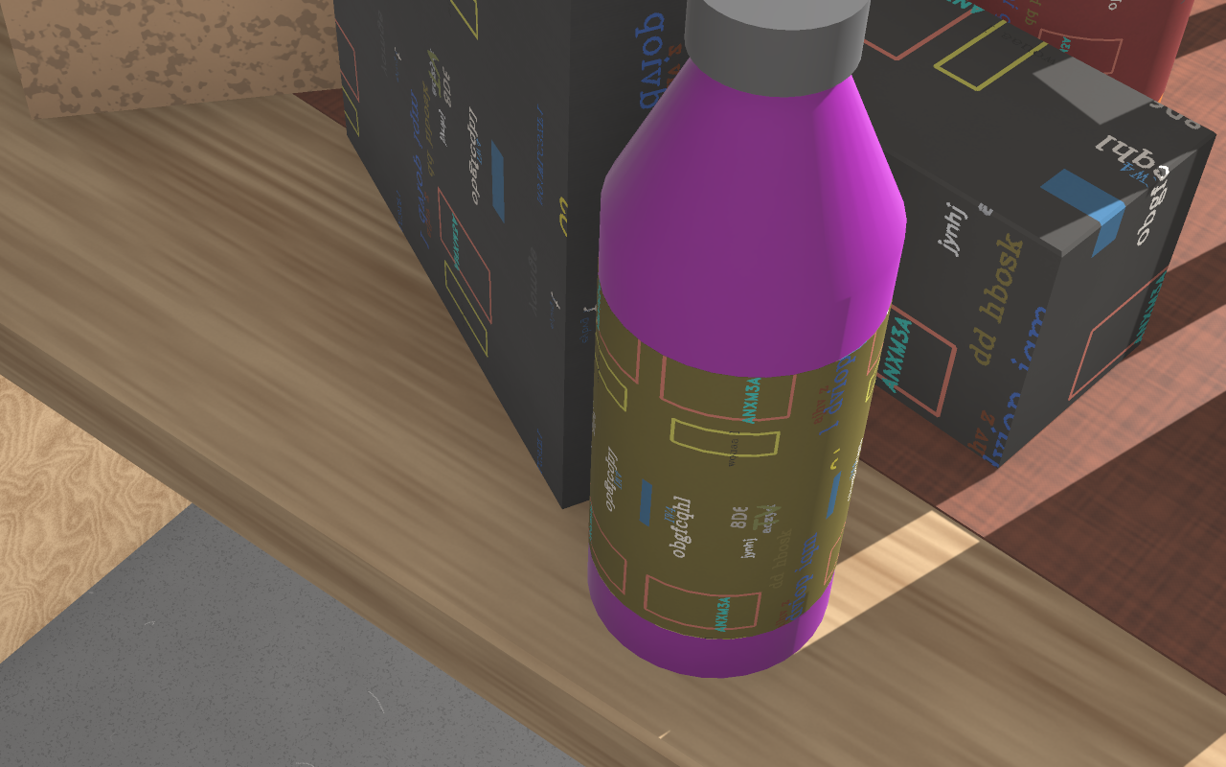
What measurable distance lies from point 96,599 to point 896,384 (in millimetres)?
1006

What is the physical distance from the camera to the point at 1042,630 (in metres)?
0.39

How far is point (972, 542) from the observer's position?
0.40m

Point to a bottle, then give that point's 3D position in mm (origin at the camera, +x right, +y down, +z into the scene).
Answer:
[738, 338], at (22, -8, 298)

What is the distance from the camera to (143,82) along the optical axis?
0.50 meters

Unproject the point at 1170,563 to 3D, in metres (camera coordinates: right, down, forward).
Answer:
(0.132, 0.042, 0.400)

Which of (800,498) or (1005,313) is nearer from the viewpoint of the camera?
(800,498)

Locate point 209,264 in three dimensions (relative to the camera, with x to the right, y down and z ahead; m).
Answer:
(-0.110, -0.032, 0.461)

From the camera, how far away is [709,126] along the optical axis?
28.5 cm

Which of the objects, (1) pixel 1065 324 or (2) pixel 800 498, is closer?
(2) pixel 800 498

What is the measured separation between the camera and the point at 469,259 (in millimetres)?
414

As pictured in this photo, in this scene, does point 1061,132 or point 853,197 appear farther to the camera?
point 1061,132

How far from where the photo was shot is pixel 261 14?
0.49 metres

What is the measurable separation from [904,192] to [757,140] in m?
0.12

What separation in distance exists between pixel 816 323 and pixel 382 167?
0.20m

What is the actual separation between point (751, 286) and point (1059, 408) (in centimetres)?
16.5

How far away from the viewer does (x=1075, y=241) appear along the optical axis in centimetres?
36.9

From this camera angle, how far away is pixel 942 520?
408 millimetres
